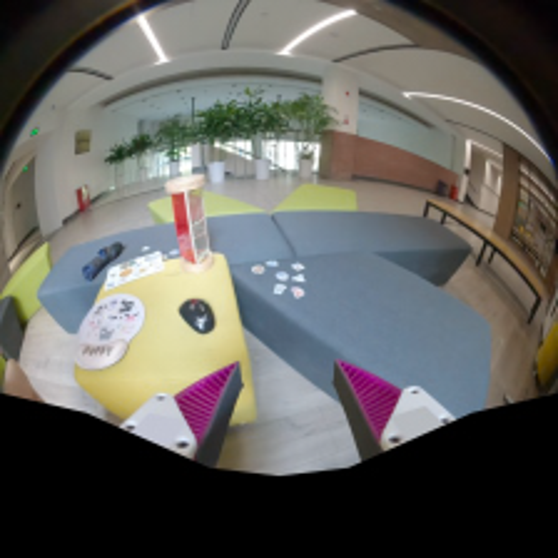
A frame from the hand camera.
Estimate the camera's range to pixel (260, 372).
Pixel (260, 372) sits about 2.5 ft away.

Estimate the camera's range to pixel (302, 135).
Pixel (302, 135) sits about 12.5 ft away.

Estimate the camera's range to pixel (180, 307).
Pixel (180, 307) sits about 1.4 ft away.

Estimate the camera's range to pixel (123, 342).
Pixel (123, 342) sits about 1.1 ft away.

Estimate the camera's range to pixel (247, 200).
Pixel (247, 200) sits about 8.6 ft away.

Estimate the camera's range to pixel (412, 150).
Pixel (412, 150) sits about 17.1 ft away.

